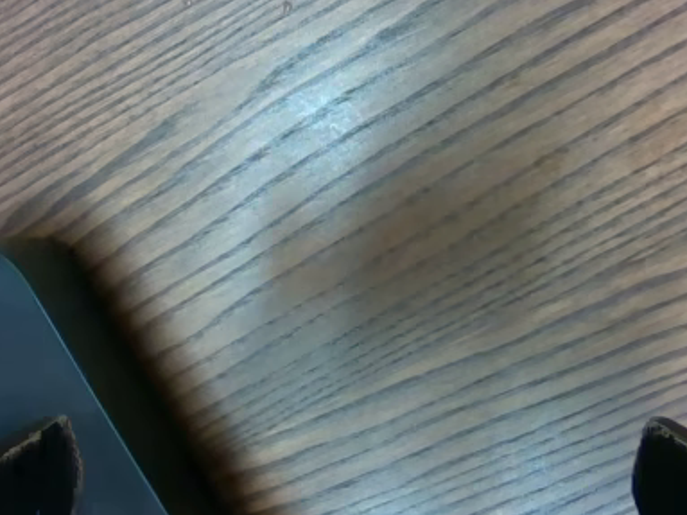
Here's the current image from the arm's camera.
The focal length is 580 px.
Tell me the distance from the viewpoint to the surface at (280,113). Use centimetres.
19.8cm
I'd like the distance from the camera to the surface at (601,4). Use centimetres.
18.3cm
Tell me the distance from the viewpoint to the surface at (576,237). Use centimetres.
19.9cm
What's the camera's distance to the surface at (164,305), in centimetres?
21.5cm
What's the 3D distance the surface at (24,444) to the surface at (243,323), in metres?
0.131m
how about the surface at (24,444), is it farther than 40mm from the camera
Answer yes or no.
yes
